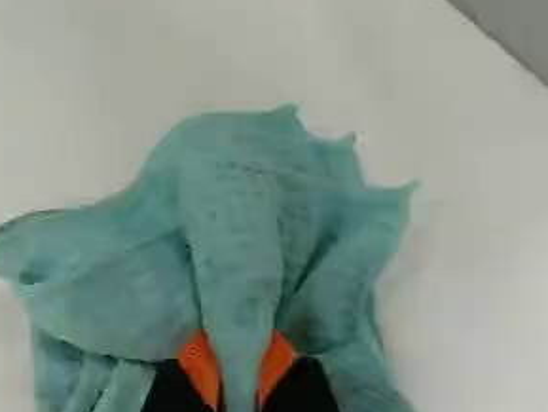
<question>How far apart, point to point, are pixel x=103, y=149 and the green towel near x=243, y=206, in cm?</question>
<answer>12.3 cm</answer>
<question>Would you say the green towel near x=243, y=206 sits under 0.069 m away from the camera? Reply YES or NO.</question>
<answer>NO</answer>
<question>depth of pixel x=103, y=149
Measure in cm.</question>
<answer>24.2 cm</answer>
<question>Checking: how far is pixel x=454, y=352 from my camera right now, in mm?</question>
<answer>206 mm</answer>
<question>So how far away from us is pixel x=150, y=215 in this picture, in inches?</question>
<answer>6.7 in</answer>
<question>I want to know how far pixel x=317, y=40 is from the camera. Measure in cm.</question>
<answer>28.5 cm</answer>
